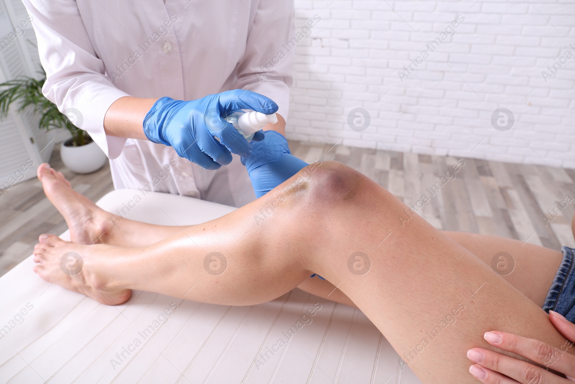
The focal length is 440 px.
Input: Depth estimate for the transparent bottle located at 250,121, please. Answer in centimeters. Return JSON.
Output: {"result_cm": 56.9}
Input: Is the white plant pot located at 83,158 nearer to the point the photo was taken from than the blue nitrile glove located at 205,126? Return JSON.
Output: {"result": false}
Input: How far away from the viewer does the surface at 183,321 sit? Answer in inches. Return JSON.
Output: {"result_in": 26.8}
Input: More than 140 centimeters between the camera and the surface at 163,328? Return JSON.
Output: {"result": false}
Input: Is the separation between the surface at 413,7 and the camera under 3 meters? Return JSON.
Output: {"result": true}
